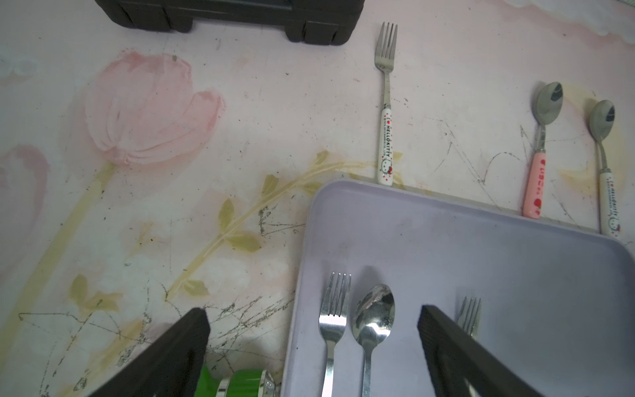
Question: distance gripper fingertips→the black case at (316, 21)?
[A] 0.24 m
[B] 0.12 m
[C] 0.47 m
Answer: A

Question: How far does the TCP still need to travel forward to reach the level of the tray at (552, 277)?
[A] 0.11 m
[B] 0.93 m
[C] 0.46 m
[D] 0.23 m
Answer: A

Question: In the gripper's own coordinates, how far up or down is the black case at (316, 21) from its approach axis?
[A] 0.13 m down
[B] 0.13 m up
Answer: B

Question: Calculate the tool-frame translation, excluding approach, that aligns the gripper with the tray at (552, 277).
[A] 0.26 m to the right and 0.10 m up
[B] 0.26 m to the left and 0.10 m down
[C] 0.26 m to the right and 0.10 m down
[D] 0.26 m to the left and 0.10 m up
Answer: C

